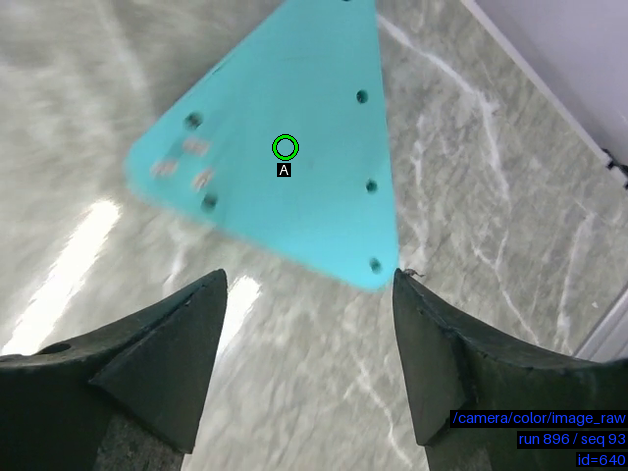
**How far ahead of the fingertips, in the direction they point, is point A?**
About 6.4 cm.

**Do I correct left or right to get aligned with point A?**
Left.

